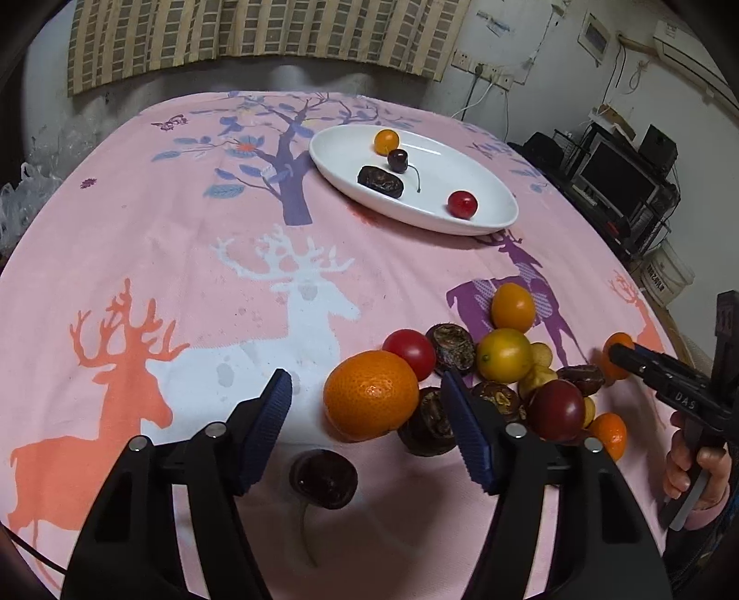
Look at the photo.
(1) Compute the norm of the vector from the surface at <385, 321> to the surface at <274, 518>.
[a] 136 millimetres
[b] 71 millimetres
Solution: a
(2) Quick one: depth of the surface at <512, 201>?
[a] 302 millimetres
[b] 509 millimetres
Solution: a
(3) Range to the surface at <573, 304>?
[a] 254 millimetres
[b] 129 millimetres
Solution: a
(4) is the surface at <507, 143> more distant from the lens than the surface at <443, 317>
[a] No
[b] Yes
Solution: b
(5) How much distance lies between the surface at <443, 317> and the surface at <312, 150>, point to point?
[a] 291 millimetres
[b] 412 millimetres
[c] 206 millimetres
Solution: c
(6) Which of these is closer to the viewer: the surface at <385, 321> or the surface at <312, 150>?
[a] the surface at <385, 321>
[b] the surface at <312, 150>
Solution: a
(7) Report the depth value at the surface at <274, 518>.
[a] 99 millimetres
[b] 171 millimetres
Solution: a
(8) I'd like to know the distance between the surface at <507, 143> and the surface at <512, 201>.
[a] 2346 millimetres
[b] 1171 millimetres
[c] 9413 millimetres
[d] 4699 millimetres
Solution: b
